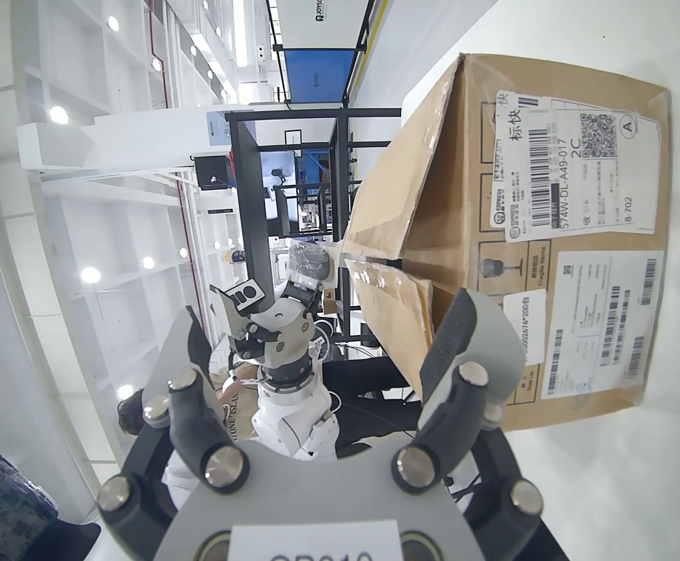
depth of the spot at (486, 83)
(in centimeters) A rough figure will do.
13 centimeters.

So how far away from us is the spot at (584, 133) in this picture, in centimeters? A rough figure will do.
14 centimeters.

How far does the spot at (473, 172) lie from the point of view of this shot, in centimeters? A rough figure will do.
14 centimeters.

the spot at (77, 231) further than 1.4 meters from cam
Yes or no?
Yes.

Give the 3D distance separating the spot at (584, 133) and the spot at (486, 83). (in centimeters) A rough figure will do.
7 centimeters.

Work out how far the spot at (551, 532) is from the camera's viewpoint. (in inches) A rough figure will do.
10 inches.

